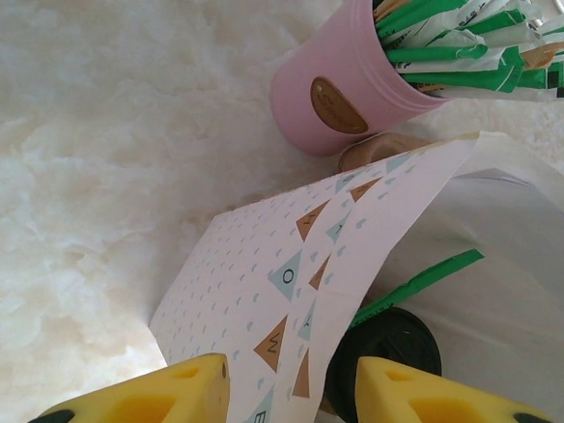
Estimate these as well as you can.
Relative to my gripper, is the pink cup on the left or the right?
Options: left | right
right
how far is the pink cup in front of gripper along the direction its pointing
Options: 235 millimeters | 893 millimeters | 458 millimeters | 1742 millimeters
235 millimeters
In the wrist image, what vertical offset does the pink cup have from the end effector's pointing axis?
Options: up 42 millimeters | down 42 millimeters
up 42 millimeters
